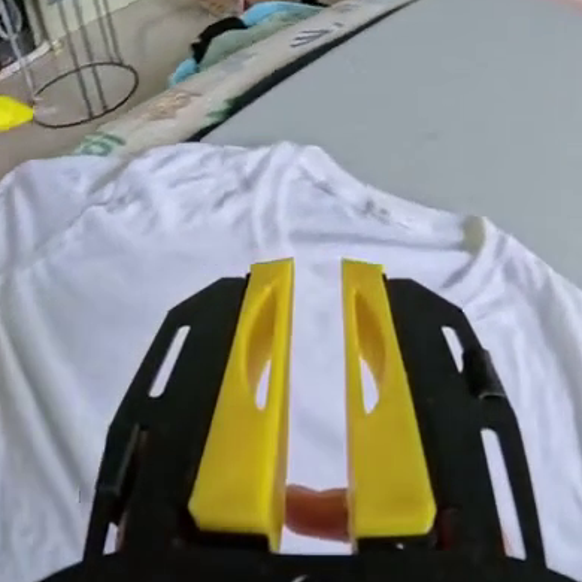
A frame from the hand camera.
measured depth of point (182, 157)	387 mm.
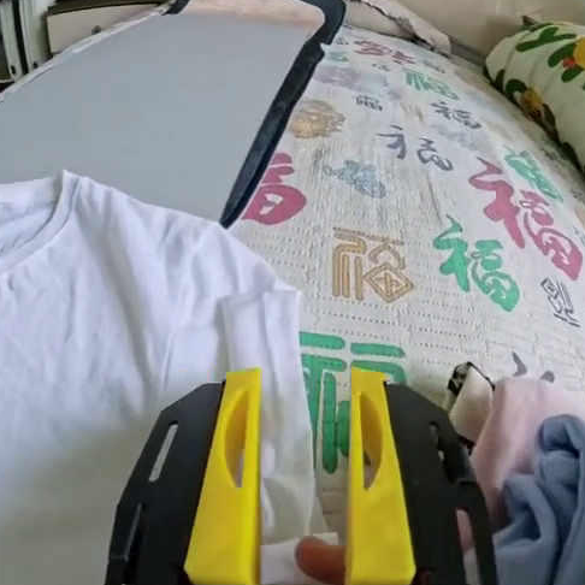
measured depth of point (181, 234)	285 mm.
